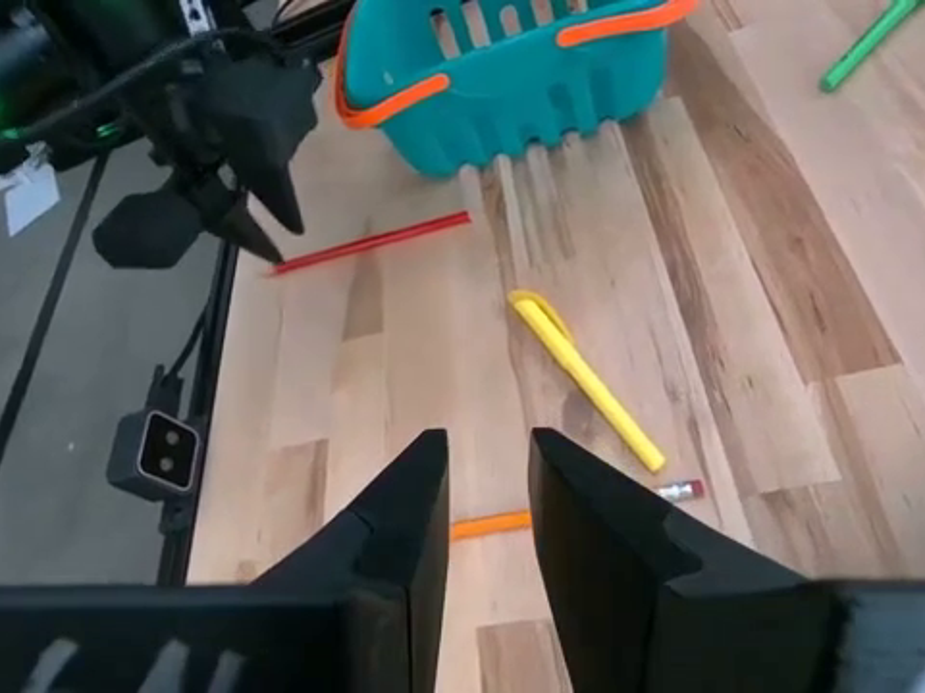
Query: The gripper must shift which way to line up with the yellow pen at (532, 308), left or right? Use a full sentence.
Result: To bring the tool in line with the yellow pen at (532, 308), nudge it right.
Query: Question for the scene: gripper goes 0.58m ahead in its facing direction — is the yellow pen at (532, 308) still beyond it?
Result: no
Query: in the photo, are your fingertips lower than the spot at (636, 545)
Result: No.
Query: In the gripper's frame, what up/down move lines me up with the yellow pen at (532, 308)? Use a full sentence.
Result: The up/down offset of the yellow pen at (532, 308) from the tool axis, in gripper coordinates, is 0.053m down.
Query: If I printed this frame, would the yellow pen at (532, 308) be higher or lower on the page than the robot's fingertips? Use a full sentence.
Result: The yellow pen at (532, 308) is higher in the frame.
